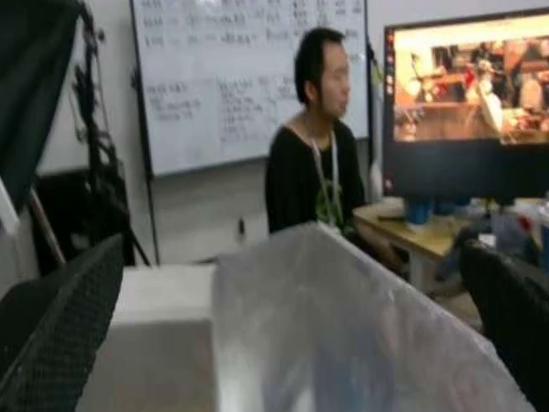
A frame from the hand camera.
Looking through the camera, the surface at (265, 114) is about 2630 mm away.
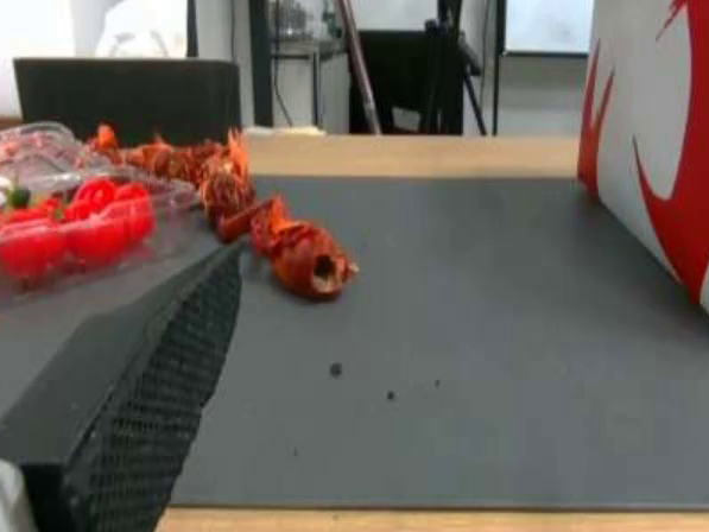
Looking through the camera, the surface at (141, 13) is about 751 mm away.
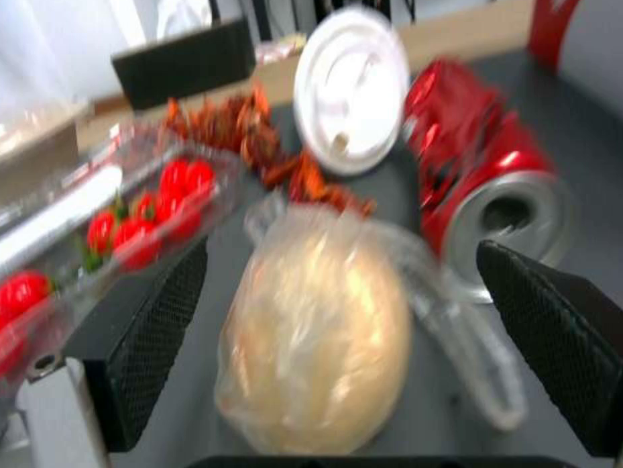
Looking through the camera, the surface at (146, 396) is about 82 mm away.
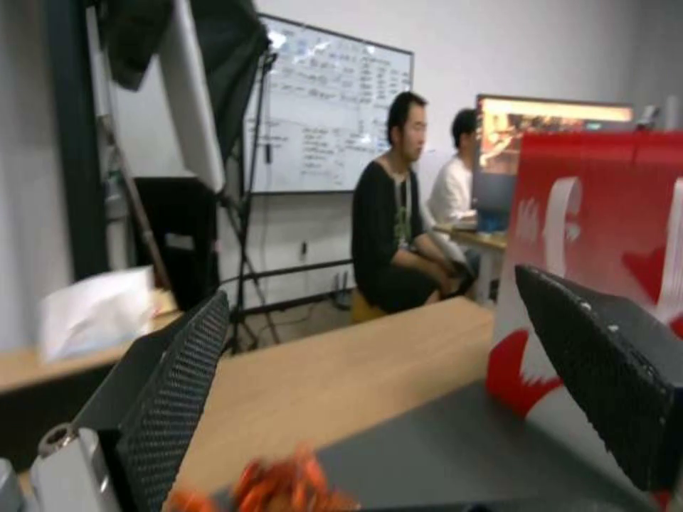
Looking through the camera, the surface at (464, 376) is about 572 mm away.
